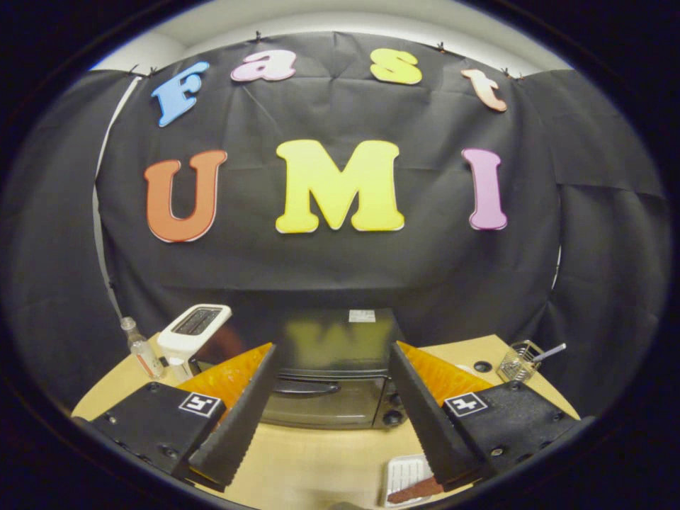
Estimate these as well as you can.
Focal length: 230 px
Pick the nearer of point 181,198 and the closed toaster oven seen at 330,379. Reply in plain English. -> Pretty sure it's the closed toaster oven seen at 330,379.
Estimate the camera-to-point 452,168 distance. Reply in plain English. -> Close to 23.4 in.
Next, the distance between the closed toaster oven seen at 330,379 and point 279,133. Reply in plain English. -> It's about 27.8 in.
